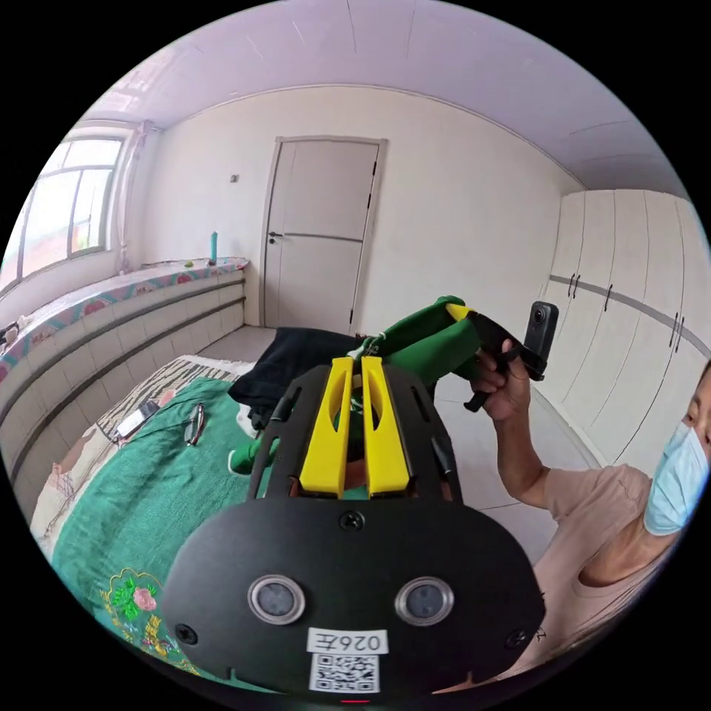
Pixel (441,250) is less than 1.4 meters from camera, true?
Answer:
no
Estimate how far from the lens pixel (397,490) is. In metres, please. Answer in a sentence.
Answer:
The distance from the camera to pixel (397,490) is 0.06 meters.
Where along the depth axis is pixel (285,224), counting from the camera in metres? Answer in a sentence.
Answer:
The estimated depth of pixel (285,224) from the camera is 1.99 meters.
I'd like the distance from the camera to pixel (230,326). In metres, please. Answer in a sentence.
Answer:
The camera sees pixel (230,326) at a depth of 2.28 meters.
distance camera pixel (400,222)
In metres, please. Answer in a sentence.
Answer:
The range from the camera to pixel (400,222) is 1.95 meters.
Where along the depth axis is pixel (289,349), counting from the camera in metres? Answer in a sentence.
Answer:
Looking through the camera, pixel (289,349) is about 0.63 meters away.
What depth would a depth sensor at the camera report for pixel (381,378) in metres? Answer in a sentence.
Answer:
Pixel (381,378) appears at a camera distance of 0.10 meters.
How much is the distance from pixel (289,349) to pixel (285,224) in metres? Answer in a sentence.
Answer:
In the real scene, pixel (289,349) and pixel (285,224) are separated by 2.13 meters, point to point.
